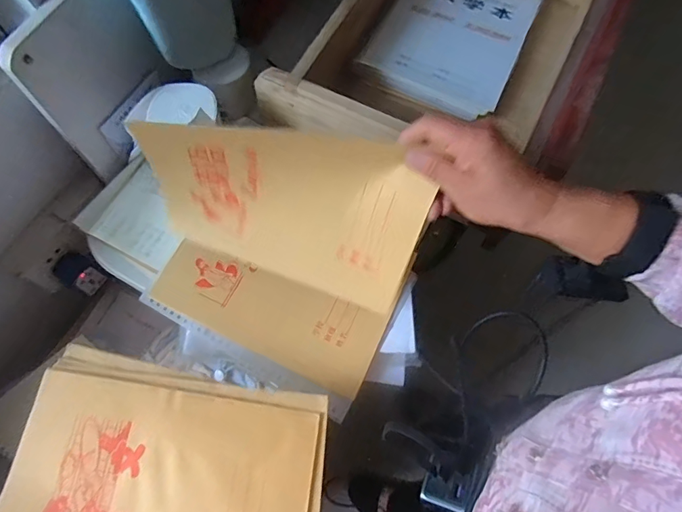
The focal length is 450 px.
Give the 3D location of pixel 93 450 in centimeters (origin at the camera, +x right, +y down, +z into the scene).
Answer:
(-21.6, 16.9, 37.4)

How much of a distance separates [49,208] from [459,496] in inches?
23.08

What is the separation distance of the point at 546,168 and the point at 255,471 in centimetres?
47.5

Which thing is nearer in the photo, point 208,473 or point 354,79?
point 208,473

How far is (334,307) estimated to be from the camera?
1.655ft

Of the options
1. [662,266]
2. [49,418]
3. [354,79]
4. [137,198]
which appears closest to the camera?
[662,266]

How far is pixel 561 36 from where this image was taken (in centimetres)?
71.5

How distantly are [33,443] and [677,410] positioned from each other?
1.512 ft

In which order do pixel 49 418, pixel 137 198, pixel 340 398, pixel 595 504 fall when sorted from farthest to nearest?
pixel 137 198
pixel 340 398
pixel 49 418
pixel 595 504

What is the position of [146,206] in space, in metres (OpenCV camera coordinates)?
(-0.252, -0.064, 0.561)

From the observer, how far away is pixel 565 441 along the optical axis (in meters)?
0.327

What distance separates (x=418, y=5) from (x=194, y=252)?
0.490m

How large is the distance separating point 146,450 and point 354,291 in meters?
0.242

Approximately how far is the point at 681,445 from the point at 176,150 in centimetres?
38.8

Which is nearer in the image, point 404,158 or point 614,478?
point 614,478

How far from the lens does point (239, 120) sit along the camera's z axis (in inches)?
24.71

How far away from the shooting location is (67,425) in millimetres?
376

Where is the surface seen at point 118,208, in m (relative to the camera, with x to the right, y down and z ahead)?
(-0.285, -0.061, 0.551)

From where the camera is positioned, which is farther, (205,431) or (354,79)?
(354,79)

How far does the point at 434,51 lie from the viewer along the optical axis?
0.635 m

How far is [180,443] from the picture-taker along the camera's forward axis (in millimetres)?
380

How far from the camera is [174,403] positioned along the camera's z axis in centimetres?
39.3

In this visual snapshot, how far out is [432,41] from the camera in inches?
25.35
